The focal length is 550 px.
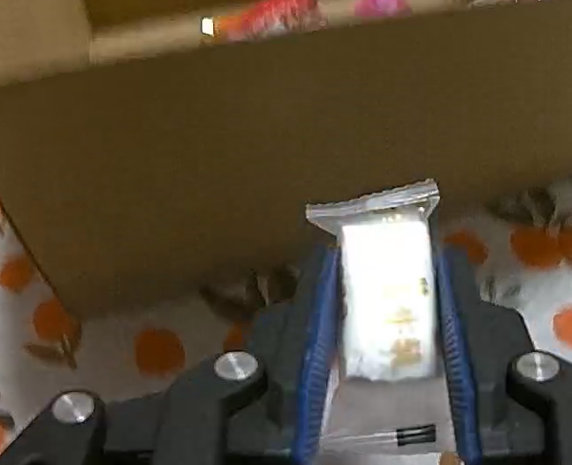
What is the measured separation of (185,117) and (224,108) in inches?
0.45

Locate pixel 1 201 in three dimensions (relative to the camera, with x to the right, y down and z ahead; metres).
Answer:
(-0.090, -0.005, 0.155)

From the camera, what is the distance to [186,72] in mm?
135

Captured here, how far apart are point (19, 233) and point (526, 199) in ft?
0.751

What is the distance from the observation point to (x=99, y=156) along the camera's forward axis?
0.496 ft

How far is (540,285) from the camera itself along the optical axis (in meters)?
0.226

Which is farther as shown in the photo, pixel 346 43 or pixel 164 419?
pixel 346 43

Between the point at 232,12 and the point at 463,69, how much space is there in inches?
9.42

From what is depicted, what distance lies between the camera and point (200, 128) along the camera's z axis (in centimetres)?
15.4

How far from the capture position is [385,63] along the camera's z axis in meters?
0.153

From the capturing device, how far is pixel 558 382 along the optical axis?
7.4cm

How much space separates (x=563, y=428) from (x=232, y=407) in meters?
0.049

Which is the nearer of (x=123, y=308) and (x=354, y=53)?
(x=354, y=53)

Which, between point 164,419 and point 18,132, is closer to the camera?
point 164,419

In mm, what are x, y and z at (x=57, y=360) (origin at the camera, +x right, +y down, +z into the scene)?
(-96, 56, 209)

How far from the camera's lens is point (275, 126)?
16.2cm

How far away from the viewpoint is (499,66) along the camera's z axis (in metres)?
0.170
